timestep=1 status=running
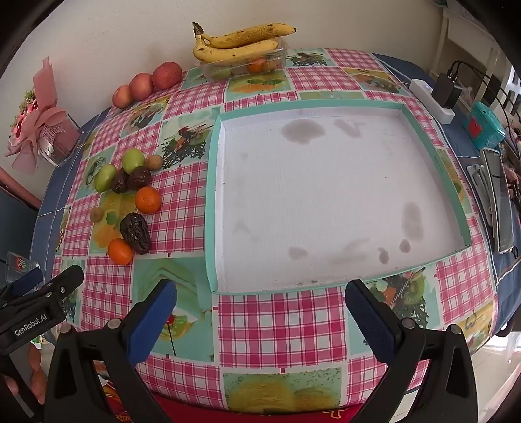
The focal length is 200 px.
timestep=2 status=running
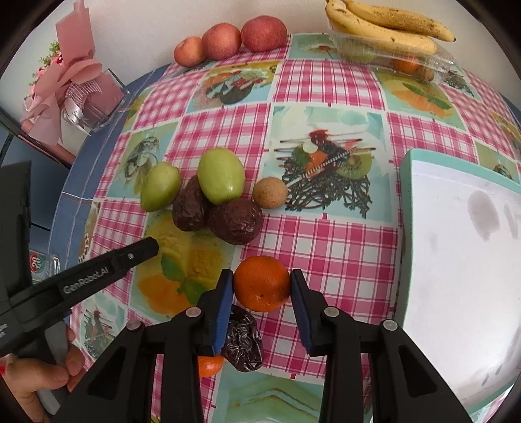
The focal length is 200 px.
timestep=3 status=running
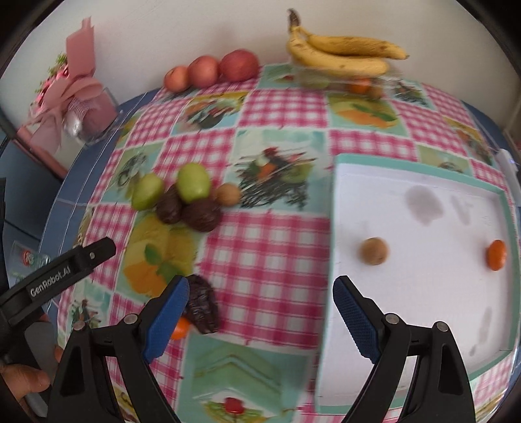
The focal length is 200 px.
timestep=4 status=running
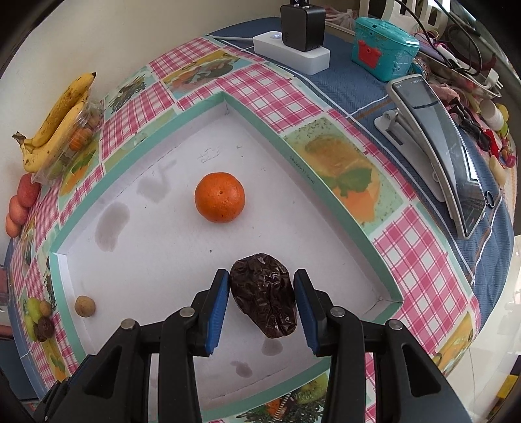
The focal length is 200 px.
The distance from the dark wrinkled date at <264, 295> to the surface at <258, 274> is 11 mm.
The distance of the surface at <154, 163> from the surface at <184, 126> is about 49 mm.
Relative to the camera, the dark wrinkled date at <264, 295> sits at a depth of 102 mm.
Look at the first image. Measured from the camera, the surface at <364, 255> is 175 mm away.
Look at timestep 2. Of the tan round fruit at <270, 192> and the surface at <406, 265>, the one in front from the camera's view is the surface at <406, 265>.
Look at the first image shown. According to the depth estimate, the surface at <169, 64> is 327 mm from the camera.
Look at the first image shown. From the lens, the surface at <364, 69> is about 294 mm away.
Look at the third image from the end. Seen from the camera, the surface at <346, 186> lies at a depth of 148 mm.
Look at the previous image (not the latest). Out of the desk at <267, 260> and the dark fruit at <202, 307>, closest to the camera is the dark fruit.
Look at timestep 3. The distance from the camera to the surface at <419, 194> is 168 mm.
